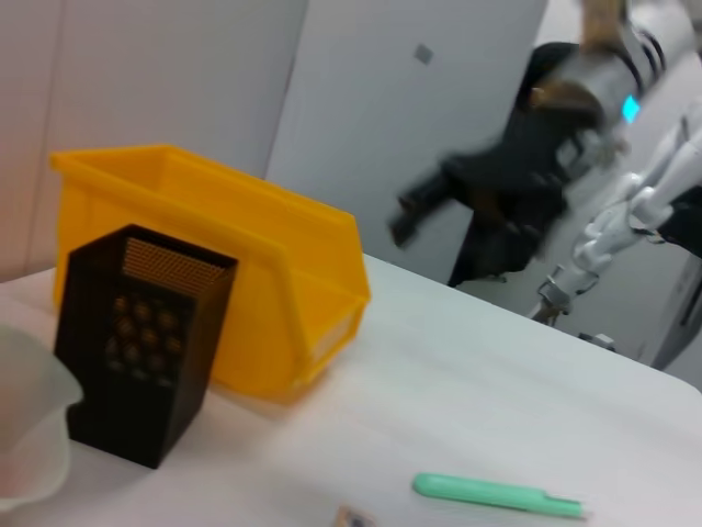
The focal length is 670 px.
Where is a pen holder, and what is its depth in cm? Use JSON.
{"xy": [147, 293], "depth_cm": 34.3}
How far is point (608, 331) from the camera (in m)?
2.488
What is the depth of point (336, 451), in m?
0.441
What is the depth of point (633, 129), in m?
2.373
